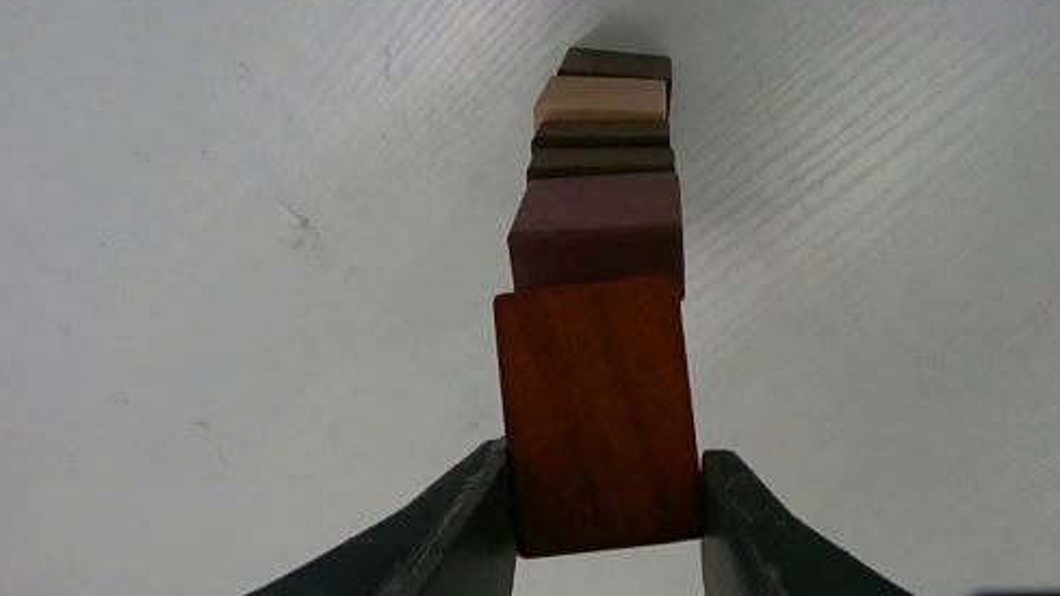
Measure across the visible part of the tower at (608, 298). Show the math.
Real size ≈ 3.1 cm
Edges: (494, 306), (682, 294)
Size in pixels = √((682 − 494)² + (306 − 294)²) = 188 px
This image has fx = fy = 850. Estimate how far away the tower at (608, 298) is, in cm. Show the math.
Distance = focal length × real size ÷ size in pixels = 850 × 3.1 ÷ 188 = 14.0 cm
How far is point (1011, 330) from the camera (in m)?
0.283
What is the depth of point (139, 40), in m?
0.240
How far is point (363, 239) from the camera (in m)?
0.271
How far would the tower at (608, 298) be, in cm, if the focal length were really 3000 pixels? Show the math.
Distance = focal length × real size ÷ size in pixels = 3000 × 3.1 ÷ 188 = 49.5 cm
